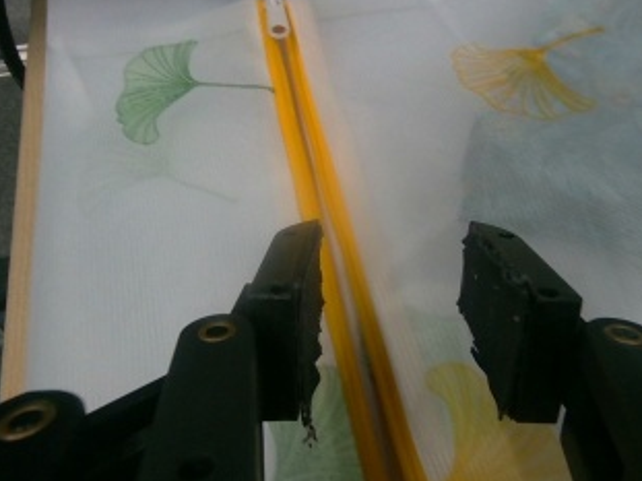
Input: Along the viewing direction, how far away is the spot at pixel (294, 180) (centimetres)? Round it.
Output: 16 centimetres
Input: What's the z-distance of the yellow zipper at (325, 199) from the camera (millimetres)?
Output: 155 millimetres
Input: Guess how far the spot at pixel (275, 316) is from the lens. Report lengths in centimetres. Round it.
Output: 7 centimetres
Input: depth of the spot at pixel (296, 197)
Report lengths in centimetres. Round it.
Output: 16 centimetres
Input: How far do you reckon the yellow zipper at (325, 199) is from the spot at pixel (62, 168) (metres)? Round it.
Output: 0.10 metres
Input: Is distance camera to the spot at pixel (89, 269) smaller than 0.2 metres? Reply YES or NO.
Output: YES
